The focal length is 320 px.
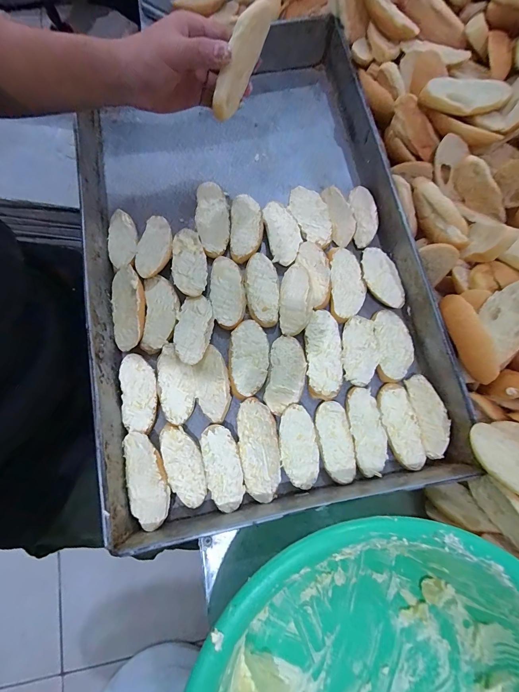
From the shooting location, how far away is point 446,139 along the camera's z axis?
35.4 cm

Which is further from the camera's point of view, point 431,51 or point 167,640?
point 167,640

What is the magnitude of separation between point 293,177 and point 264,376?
28.8 centimetres

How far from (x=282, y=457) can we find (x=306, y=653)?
0.185m

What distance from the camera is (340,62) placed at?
43.1 centimetres

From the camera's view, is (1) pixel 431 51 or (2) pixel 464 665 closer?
(2) pixel 464 665

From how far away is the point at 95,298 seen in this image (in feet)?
1.136

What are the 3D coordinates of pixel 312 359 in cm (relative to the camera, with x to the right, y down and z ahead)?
(6.3, 1.6, 37.2)

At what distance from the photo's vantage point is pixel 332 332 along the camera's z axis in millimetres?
376

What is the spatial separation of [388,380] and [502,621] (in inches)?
8.97

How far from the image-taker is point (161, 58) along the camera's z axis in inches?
11.63

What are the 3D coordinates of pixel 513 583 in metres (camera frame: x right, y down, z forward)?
(0.186, 0.174, 0.230)

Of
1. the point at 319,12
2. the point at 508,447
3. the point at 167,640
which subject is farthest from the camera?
the point at 167,640

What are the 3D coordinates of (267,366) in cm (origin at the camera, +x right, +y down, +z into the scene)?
(0.9, 2.5, 37.1)

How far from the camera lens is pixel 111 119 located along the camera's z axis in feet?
1.491

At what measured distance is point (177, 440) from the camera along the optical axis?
0.345 metres

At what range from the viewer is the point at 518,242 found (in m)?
0.329

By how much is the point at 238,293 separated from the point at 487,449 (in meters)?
0.298

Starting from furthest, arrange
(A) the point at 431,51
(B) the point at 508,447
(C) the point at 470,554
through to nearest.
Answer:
(A) the point at 431,51 → (B) the point at 508,447 → (C) the point at 470,554

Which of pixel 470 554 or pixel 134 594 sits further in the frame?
pixel 134 594

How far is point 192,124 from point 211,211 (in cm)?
15.2

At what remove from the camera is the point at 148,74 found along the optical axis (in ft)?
1.015

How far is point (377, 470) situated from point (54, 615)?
103.5cm
